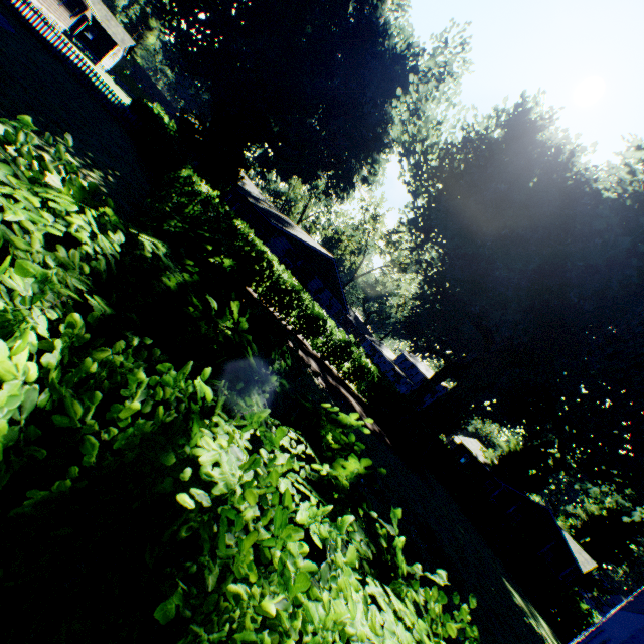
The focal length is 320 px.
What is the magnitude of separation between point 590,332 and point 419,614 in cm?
1400

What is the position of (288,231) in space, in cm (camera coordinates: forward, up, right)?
(2539, 710, -266)

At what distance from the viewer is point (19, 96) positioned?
939 centimetres

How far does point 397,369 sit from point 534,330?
50.7m

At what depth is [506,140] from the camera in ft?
50.0

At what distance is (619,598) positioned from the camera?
72500mm

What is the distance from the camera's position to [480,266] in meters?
15.3

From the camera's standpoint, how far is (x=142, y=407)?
3.57 feet

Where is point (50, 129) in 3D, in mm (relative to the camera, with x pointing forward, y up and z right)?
(9547, 5713, -8040)

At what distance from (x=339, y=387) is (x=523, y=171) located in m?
15.0

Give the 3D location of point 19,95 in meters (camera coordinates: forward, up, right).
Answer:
(9.45, 6.66, -8.88)

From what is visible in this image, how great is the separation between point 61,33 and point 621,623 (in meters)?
62.1

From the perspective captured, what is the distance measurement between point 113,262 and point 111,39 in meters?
63.9

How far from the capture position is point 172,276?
1873 mm

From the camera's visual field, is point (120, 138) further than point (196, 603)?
Yes

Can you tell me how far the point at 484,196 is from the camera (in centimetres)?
1591

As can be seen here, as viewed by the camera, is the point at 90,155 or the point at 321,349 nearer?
the point at 90,155

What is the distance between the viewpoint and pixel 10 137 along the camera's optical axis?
1354 mm

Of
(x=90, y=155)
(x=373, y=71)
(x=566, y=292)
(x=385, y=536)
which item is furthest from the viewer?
(x=373, y=71)

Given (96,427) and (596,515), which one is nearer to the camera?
(96,427)

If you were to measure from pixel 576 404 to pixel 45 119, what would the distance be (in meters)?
30.5

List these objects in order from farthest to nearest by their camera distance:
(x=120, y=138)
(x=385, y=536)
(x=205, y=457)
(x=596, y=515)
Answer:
(x=596, y=515), (x=120, y=138), (x=385, y=536), (x=205, y=457)

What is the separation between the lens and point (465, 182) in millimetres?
16422
